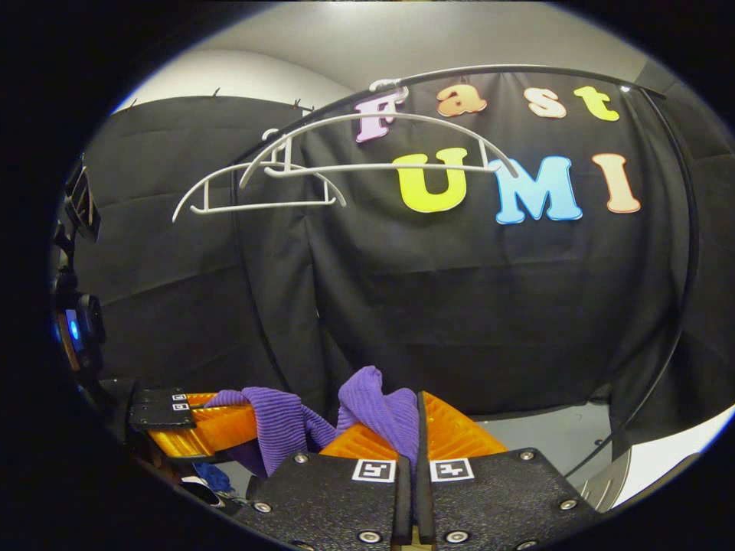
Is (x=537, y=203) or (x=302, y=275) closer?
(x=537, y=203)

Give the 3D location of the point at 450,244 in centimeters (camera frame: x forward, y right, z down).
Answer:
(86.9, 30.6, -13.4)

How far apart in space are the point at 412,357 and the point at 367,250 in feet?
1.841

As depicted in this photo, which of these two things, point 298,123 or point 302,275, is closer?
point 298,123

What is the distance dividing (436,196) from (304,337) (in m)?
0.889

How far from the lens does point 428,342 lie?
0.960 metres

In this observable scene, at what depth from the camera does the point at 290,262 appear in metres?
1.047

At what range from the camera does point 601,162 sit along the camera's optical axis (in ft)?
1.660

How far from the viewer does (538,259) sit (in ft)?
2.339

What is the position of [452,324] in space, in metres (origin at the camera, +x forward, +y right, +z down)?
(0.902, 0.328, 0.222)

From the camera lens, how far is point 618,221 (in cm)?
51.8

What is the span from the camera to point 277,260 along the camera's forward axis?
0.992m

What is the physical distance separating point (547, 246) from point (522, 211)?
6.72 inches

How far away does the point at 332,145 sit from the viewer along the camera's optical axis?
3.585 ft

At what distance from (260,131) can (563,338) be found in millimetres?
1788

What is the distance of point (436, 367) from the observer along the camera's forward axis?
0.971 meters

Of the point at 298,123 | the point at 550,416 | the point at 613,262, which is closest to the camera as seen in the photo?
the point at 298,123

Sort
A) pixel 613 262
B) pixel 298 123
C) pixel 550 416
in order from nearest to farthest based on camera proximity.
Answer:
pixel 298 123 < pixel 613 262 < pixel 550 416

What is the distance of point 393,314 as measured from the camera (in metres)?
1.017

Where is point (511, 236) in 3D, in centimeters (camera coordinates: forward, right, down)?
(75.5, 50.5, -16.3)

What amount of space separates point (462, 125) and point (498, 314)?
0.917 meters

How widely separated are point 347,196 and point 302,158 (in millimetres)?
424
